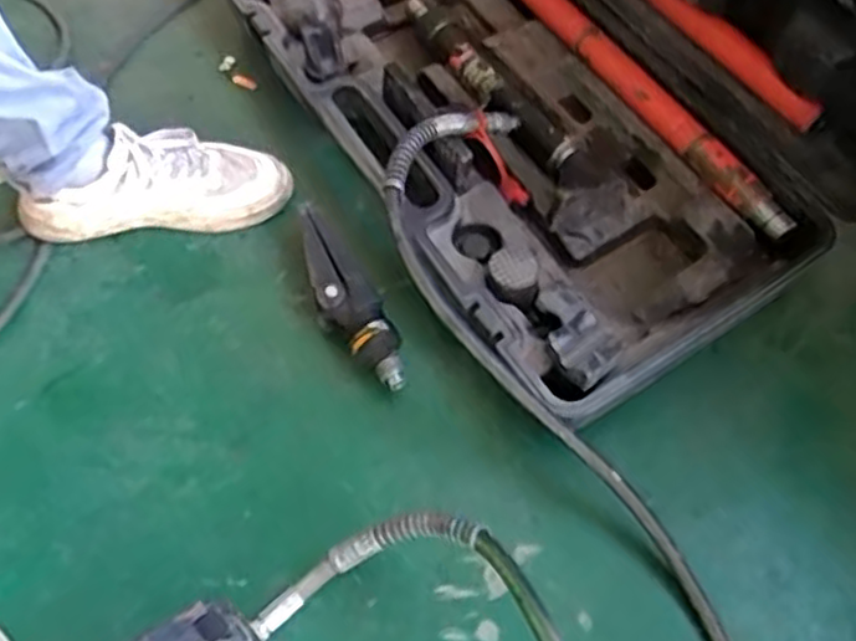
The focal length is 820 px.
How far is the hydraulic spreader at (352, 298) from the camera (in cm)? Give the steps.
Opposite edges: (299, 210), (404, 383)
Physical span ≈ 20.1 cm
Span in pixels = √((404 - 299)² + (383 - 210)²) = 202 px
Distance from the camera = focal length · physical span / span in pixels = 820 · 20.1 / 202 = 81.6 cm
